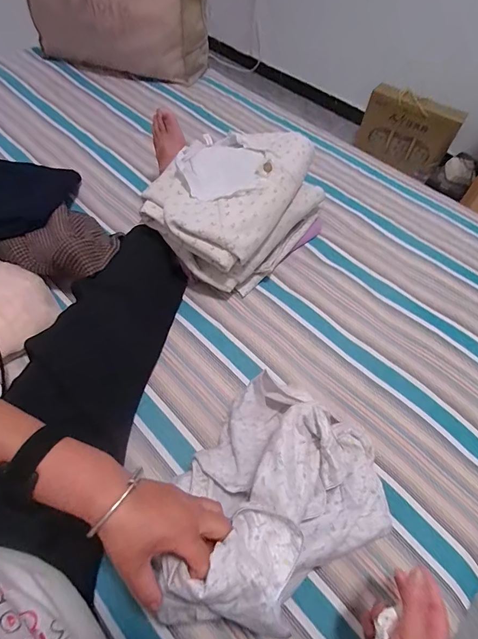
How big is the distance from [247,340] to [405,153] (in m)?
2.048

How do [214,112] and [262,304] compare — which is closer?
[262,304]

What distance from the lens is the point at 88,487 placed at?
12.68 inches

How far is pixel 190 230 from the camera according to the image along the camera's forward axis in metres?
0.608

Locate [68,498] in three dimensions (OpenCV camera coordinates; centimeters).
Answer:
(-14.8, 15.6, 31.7)

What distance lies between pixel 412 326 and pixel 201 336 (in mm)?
401

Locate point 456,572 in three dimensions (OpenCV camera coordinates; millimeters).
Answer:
(292, 340, 479)

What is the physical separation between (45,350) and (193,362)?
22.4cm

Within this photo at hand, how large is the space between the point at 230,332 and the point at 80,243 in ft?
1.014

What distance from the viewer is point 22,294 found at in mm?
624

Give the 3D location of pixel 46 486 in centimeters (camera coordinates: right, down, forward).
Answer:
(-16.6, 14.4, 31.4)

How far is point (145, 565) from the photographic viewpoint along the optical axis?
32.4cm

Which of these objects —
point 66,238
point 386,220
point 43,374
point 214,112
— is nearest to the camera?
point 43,374

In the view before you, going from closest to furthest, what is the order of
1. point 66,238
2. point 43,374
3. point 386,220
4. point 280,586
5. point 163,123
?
1. point 280,586
2. point 43,374
3. point 66,238
4. point 163,123
5. point 386,220

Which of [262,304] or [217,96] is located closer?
[262,304]

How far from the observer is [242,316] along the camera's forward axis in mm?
683

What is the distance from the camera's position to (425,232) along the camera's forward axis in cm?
85.2

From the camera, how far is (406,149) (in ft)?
6.914

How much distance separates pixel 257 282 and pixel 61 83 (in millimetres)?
1135

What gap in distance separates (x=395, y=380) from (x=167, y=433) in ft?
1.291

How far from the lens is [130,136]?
1.058 meters

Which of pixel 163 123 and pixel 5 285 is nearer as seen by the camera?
pixel 5 285

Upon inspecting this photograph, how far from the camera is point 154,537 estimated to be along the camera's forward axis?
12.75 inches
